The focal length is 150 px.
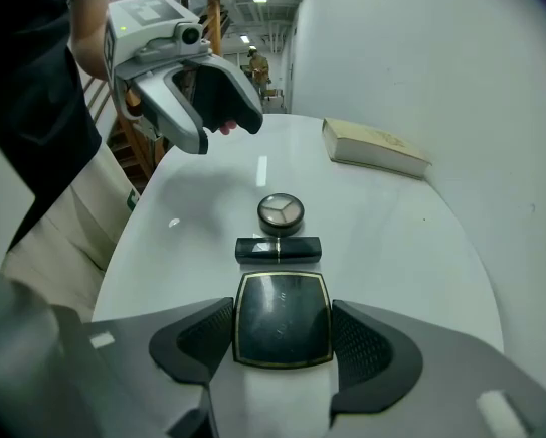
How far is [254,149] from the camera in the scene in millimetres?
293

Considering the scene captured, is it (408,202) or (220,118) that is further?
(408,202)

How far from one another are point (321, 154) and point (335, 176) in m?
0.077

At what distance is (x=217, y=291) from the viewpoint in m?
0.122

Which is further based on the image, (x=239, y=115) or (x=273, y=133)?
(x=273, y=133)

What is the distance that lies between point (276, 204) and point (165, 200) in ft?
0.546

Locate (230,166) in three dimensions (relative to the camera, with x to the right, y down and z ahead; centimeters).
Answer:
(-7.2, -9.0, 25.1)

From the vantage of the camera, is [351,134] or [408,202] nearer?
[408,202]

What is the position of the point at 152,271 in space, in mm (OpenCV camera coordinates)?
(-128, 52, 132)

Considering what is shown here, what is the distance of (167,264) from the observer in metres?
0.138

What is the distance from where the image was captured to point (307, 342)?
79 millimetres

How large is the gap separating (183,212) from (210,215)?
0.041 m

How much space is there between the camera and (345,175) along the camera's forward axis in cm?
23.6

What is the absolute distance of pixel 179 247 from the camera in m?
0.151

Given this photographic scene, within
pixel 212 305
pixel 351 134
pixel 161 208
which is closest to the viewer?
pixel 212 305

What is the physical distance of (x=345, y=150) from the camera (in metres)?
0.249

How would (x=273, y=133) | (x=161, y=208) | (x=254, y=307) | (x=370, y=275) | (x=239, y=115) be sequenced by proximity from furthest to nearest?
(x=273, y=133) > (x=161, y=208) > (x=239, y=115) > (x=370, y=275) > (x=254, y=307)

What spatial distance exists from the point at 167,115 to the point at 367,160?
311 millimetres

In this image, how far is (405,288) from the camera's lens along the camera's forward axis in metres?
0.112

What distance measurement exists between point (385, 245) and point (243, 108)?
216mm

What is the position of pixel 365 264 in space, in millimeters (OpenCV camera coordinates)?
(94, 45, 134)

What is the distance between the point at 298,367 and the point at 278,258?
83mm

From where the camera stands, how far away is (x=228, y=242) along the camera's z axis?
0.155 metres
